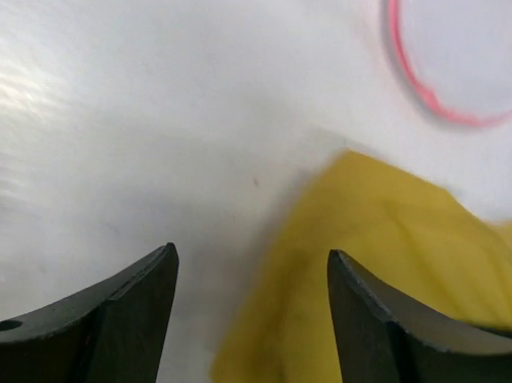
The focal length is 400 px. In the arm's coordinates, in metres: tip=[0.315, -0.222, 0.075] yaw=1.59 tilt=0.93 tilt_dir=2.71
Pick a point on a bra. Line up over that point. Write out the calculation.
Bra: pixel (400, 237)
Where the gripper would land: (193, 234)
Offset right in the picture ≈ 0.129 m
Offset up in the picture ≈ -0.007 m
Picture right, in the arm's axes = (cos(yaw), sin(yaw)) = (cos(1.59), sin(1.59)) = (-0.019, 1.000)
Picture up, in the arm's axes = (-sin(yaw), cos(yaw)) = (-1.000, -0.019)
Move = offset right × picture right + offset up × picture up = 0.129 × (-0.019, 1.000) + (-0.007) × (-1.000, -0.019) = (0.005, 0.129) m
Goal = tip + move = (0.315, -0.222) + (0.005, 0.129) = (0.320, -0.093) m
Length of the move = √(0.005² + 0.129²) = 0.129 m
Lined up already (within 0.02 m)? 0.129 ≥ 0.02, so no
